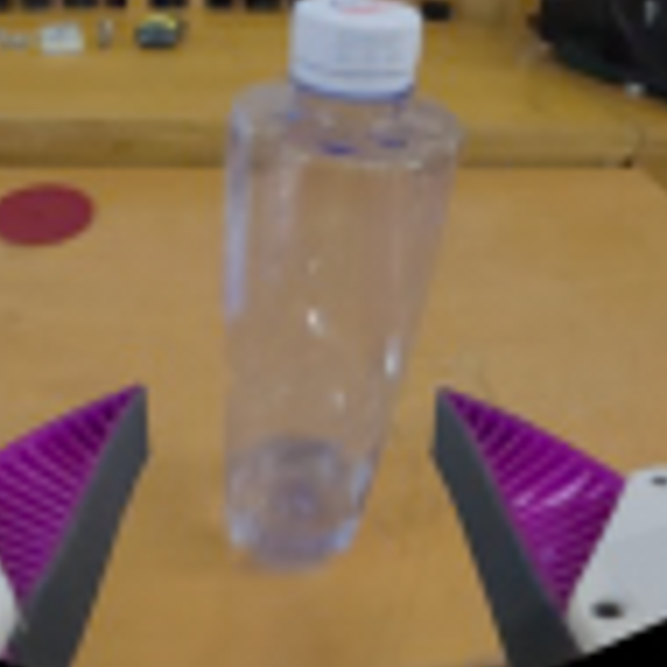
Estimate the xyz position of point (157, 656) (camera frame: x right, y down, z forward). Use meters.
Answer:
(-0.068, 0.143, 0.226)

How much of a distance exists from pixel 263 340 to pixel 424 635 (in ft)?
0.541

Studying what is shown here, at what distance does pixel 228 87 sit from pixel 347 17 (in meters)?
0.488

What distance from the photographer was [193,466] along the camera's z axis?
0.304 metres

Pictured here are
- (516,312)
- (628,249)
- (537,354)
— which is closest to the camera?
(537,354)

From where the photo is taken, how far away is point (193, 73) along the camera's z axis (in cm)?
59.6

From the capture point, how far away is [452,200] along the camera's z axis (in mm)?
538

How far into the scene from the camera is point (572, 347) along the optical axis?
402 millimetres

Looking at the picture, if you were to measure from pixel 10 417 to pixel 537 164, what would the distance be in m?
0.546

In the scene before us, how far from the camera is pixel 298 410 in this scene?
19.5 centimetres

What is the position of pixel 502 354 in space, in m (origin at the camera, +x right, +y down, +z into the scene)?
(0.109, 0.017, 0.393)

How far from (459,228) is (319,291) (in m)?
0.364

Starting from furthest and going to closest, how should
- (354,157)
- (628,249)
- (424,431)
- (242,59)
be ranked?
(242,59)
(628,249)
(424,431)
(354,157)

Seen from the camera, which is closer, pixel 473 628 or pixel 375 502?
pixel 473 628

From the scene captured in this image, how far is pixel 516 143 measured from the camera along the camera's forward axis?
59.3cm

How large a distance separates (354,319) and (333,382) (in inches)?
0.99

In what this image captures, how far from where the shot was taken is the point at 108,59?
61.4cm

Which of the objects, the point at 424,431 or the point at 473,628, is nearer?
the point at 473,628

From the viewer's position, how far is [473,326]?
0.412 m

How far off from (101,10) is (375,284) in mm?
873

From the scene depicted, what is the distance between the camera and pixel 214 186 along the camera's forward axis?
51.1 cm

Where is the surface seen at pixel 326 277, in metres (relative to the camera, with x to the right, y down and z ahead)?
(-0.002, -0.015, 0.161)

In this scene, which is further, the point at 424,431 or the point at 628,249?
the point at 628,249
